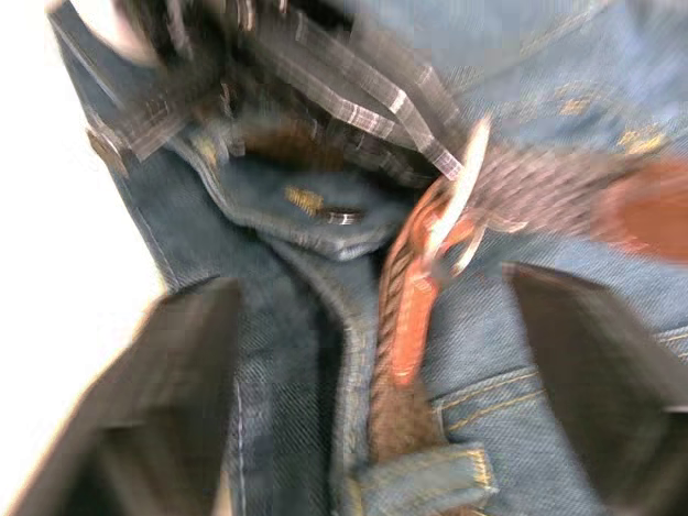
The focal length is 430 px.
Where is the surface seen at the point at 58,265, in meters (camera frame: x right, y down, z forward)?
(-0.119, 0.003, 0.180)

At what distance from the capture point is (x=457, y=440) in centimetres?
12.7

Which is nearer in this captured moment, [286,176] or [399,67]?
[399,67]

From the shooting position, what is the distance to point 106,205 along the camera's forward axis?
0.628 feet

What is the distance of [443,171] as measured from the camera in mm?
106

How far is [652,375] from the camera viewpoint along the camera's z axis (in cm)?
6.0

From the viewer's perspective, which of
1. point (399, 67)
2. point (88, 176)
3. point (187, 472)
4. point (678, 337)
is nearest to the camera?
point (187, 472)

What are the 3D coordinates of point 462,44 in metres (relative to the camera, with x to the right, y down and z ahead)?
(0.061, -0.109, 0.220)

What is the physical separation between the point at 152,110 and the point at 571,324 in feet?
0.37

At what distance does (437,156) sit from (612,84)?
0.538 ft

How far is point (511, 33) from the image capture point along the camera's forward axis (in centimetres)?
22.4

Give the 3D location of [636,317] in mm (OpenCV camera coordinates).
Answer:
(47, 10, 69)

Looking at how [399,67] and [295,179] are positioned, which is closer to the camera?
[399,67]

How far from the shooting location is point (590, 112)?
202 mm

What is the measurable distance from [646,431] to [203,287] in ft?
0.26

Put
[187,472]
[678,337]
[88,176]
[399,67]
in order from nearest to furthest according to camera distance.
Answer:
[187,472], [399,67], [678,337], [88,176]

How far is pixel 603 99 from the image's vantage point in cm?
20.6

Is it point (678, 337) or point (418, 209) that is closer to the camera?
point (418, 209)

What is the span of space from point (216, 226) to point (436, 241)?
0.303 feet

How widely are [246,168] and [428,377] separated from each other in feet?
0.32

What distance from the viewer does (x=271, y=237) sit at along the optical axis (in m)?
0.15

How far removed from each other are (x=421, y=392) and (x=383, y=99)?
0.08 metres

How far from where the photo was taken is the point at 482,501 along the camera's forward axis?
0.12m
